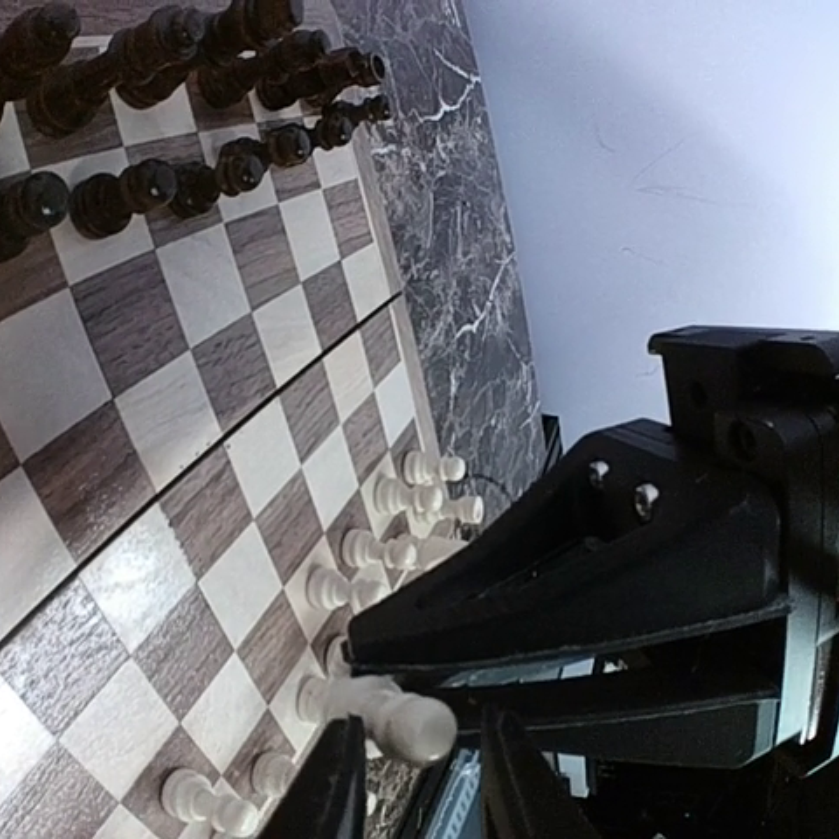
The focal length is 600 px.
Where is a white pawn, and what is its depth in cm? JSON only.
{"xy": [422, 467], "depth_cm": 28.2}
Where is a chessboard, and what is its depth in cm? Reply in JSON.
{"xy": [131, 429], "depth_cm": 14.1}
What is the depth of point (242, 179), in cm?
14.3
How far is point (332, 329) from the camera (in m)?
0.227
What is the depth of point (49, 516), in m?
0.118
